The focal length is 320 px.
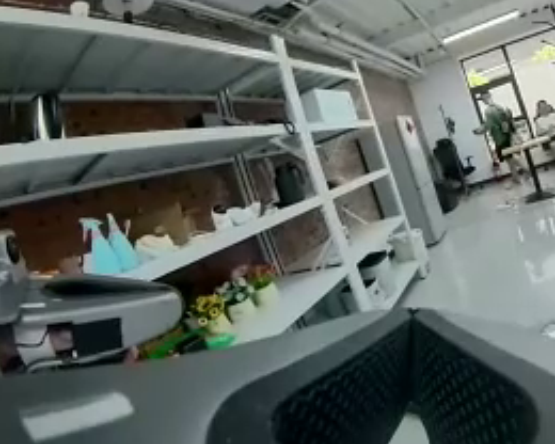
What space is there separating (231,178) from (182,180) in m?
0.354

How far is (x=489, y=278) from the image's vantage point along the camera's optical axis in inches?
77.88

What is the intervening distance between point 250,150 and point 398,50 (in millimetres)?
3719

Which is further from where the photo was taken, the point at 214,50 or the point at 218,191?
the point at 218,191

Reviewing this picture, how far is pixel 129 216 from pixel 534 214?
11.512 ft

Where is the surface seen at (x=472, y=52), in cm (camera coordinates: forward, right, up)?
(417.0, 306.8, 285.6)

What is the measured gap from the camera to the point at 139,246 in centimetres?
122.6

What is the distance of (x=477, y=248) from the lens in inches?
102.80

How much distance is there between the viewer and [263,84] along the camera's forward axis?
2.206 metres

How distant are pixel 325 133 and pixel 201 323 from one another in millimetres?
1483

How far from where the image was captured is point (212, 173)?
2140 mm

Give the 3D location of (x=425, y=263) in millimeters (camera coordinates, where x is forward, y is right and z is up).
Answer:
(2642, 1261, -404)

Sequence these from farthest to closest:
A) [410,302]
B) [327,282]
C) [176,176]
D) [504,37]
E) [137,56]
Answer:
1. [504,37]
2. [410,302]
3. [176,176]
4. [327,282]
5. [137,56]

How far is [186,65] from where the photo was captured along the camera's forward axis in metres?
1.605

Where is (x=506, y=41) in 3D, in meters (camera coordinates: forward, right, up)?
(3.763, 3.532, 2.972)

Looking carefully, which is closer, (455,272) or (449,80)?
(455,272)

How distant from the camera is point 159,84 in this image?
176.3 cm

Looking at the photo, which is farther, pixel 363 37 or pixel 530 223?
pixel 363 37

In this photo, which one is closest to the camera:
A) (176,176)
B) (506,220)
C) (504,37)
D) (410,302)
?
(176,176)

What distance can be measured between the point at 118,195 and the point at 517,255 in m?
2.695

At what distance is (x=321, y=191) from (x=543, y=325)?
4.590 feet

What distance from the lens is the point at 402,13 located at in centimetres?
345.5

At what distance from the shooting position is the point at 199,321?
1.479 meters
